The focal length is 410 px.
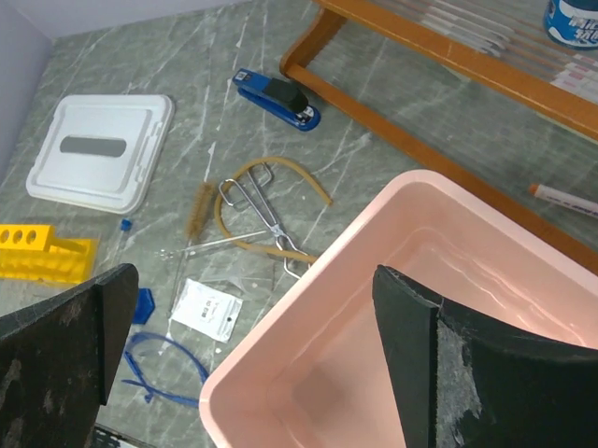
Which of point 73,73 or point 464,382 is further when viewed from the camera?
point 73,73

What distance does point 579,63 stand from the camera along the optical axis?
411mm

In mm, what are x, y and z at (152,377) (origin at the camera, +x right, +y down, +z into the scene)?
(-198, 207, 533)

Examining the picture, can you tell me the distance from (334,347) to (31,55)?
903 millimetres

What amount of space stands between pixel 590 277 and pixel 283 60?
447mm

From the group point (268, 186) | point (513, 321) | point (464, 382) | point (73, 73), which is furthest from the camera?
point (73, 73)

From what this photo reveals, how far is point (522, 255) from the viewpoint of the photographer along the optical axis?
317mm

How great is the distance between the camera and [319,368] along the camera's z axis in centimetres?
46.1

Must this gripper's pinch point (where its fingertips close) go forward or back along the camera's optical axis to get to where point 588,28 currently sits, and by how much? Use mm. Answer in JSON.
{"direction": "forward", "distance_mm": 154}

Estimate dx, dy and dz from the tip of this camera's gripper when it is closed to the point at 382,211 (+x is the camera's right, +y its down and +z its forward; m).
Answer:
(0.087, -0.029, 0.203)

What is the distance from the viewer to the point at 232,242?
55.3cm

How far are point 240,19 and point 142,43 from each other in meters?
0.215

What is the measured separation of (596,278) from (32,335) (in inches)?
12.76

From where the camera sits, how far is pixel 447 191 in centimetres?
33.1

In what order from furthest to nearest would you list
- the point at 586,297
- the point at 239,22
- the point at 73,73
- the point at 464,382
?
the point at 73,73 > the point at 239,22 > the point at 586,297 > the point at 464,382

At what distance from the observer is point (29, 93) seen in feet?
2.790

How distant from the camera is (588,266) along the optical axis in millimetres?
392

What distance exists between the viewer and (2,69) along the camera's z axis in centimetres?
79.4

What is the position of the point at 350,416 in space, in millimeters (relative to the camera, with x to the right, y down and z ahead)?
(54, 205, 435)

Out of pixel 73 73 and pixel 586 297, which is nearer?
pixel 586 297

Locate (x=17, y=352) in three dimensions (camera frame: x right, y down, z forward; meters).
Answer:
(-0.057, 0.026, 0.077)

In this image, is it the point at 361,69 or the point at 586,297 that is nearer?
the point at 586,297

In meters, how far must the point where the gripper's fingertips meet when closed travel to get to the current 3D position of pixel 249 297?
0.384

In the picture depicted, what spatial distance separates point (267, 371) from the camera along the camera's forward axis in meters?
0.411

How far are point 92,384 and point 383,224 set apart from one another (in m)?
0.299

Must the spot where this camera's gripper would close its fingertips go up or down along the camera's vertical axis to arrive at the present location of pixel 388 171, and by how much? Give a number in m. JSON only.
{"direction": "up", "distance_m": 0.083}

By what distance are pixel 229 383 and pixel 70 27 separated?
0.863m
